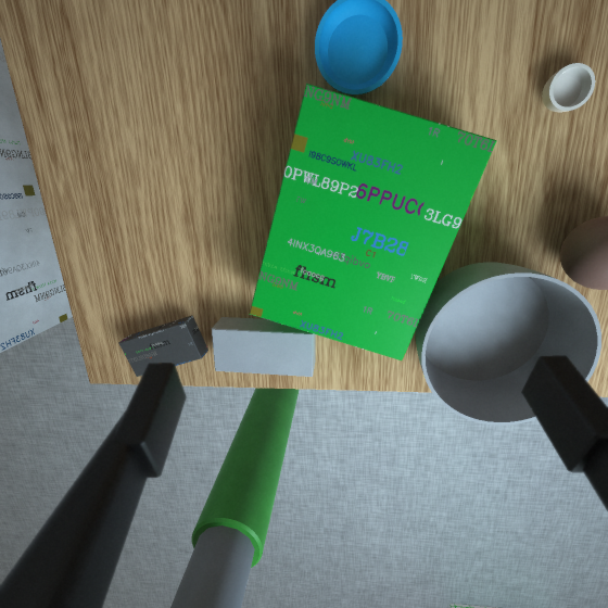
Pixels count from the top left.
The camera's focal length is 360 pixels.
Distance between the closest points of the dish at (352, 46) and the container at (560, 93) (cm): 11.0 cm
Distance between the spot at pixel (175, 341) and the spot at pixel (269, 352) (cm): 9.7 cm
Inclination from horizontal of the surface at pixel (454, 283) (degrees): 86°
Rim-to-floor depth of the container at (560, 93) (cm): 1.0 cm
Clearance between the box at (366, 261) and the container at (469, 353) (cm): 0.7 cm
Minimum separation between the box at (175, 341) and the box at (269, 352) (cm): 1.7 cm
